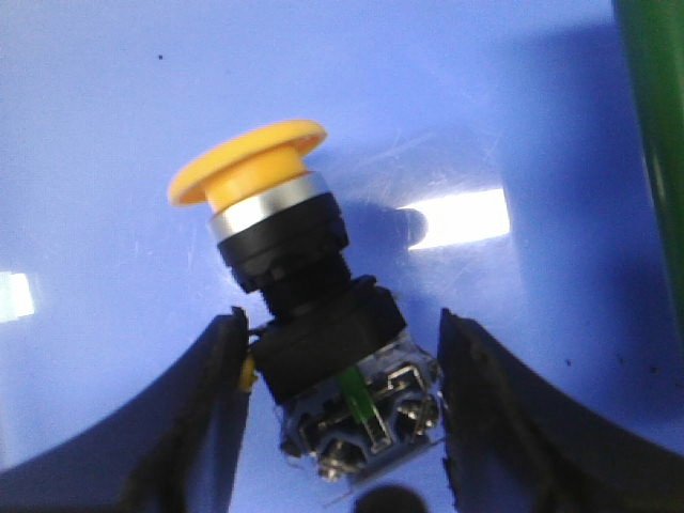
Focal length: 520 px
Given pixel <363, 42> and pixel <528, 408>, the farther one from the lens is pixel <363, 42>.
Given pixel <554, 413> and pixel <211, 308>, the farther one from the lens is pixel <211, 308>.
A straight line from pixel <528, 408> to pixel <559, 368> would be 3.3 in long.
Seen from the camera, pixel <50, 405> lies at a depth of 6.5 in.
The distance between the lens and pixel <559, 368> is 6.1 in.
The distance between the lens and pixel <220, 44> is 6.5 in.
distance from pixel <211, 308> to pixel <554, 413> is roughly 4.4 in
Measured point to point, pixel <363, 42> and pixel <220, 44> are 1.8 in apart.
